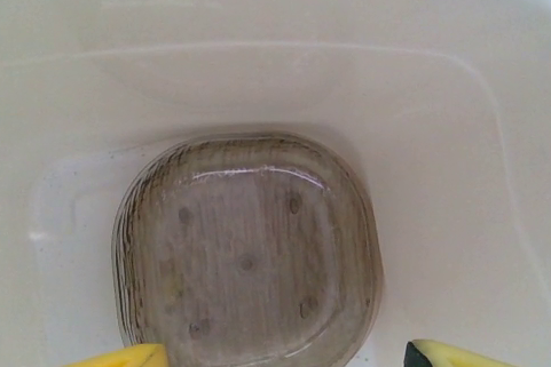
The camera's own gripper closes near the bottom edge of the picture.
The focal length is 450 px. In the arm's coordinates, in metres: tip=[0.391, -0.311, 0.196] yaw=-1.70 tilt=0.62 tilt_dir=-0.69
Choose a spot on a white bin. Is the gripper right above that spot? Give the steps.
White bin: at (249, 12)
Spot straight below the gripper: (180, 281)
Gap right in the image: about 0.001 m
Gap up in the image: about 0.088 m
Image right, in the arm's axes = (cos(yaw), sin(yaw)) = (cos(-1.70), sin(-1.70)) = (-0.129, -0.992)
Image up, in the arm's axes = (-sin(yaw), cos(yaw)) = (0.992, -0.129)
Move = gap right * image right + gap up * image up = 0.001 * (-0.129, -0.992) + 0.088 * (0.992, -0.129) = (0.087, -0.012) m
New position = tip + move = (0.391, -0.311) + (0.087, -0.012) = (0.478, -0.323) m
Length of the move = sqrt(0.087^2 + (-0.012)^2) = 0.088 m
Lined up (within 0.02 m)? 0.088 >= 0.02, so no
